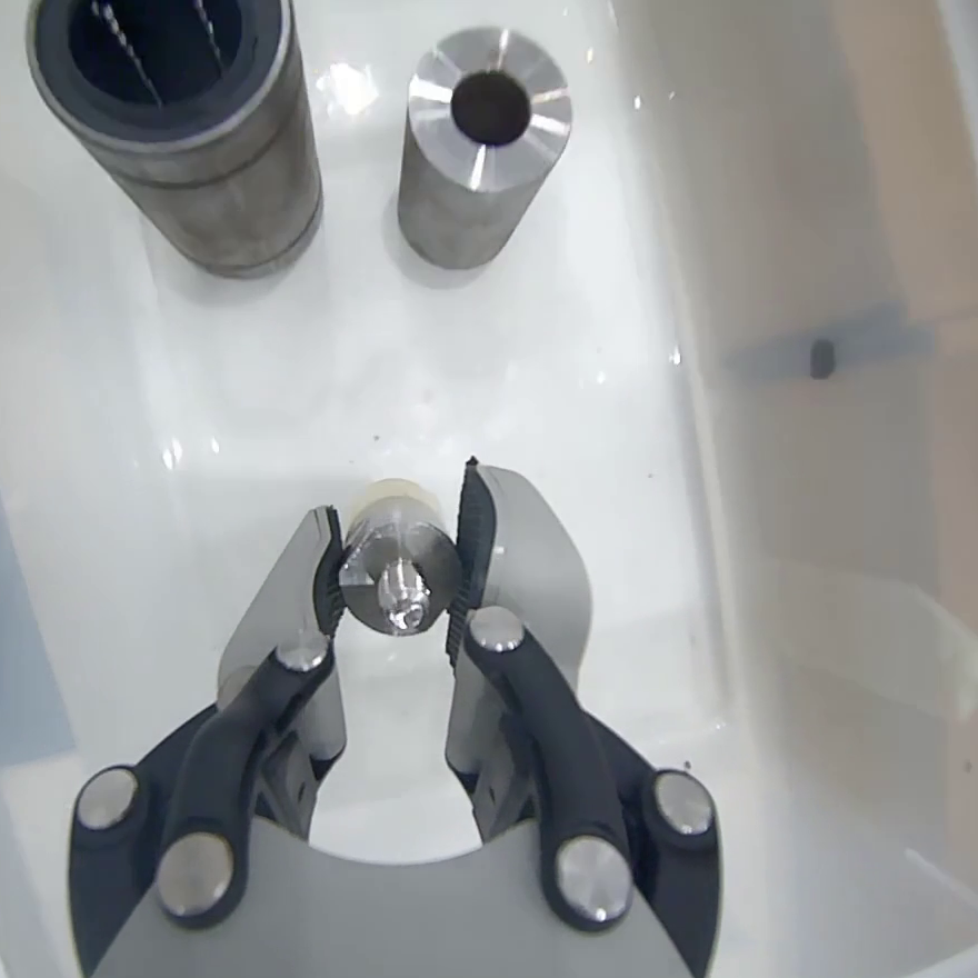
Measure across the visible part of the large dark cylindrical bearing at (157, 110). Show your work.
Actual size ≈ 4.7 cm
Edge pixels: (65, 126), (303, 87)
Size in the image = √((303 - 65)² + (126 - 87)²) = 241 px
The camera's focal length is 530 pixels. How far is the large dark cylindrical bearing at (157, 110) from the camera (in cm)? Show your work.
Depth = focal length · actual size / size in the image = 530 · 4.7 / 241 = 10.3 cm
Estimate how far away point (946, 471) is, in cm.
9.9
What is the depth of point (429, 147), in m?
0.12
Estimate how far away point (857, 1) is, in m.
0.09
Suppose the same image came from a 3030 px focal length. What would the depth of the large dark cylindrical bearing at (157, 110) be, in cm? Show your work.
Depth = focal length · actual size / size in the image = 3030 · 4.7 / 241 = 59.1 cm
